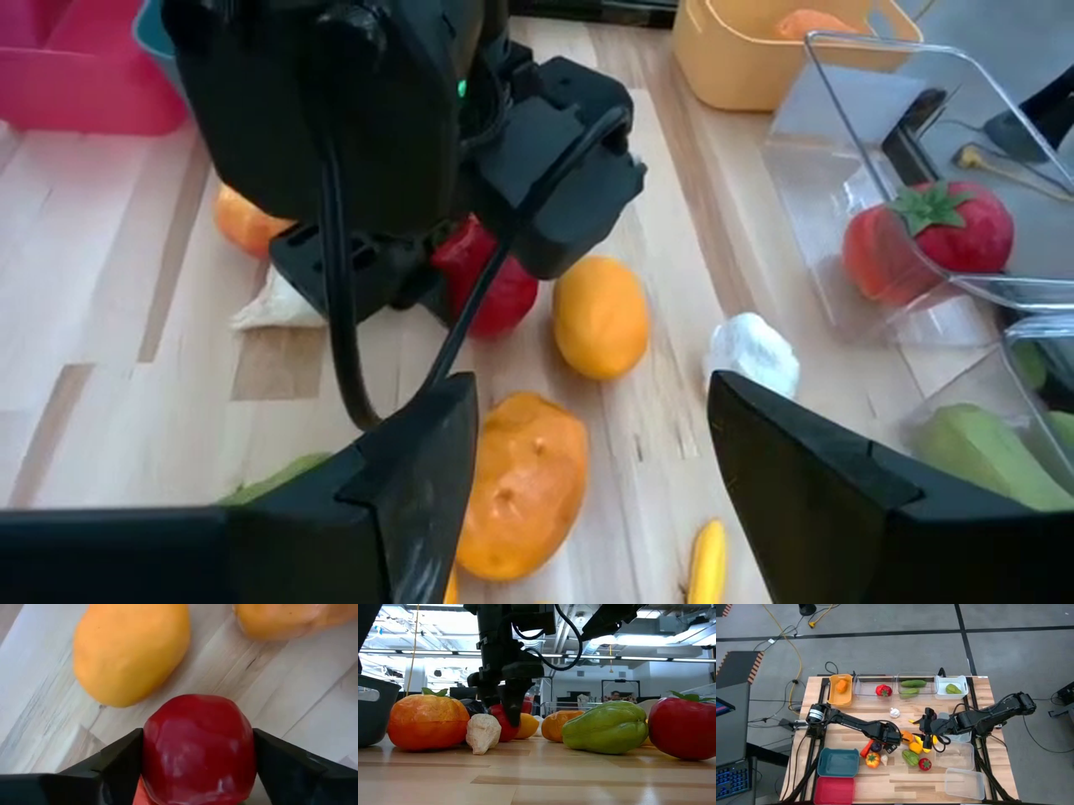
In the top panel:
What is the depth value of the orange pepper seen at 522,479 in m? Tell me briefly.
0.244 m, roughly.
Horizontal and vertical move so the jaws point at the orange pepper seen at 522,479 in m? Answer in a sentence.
Translate 0.020 m to the left and 0.103 m down.
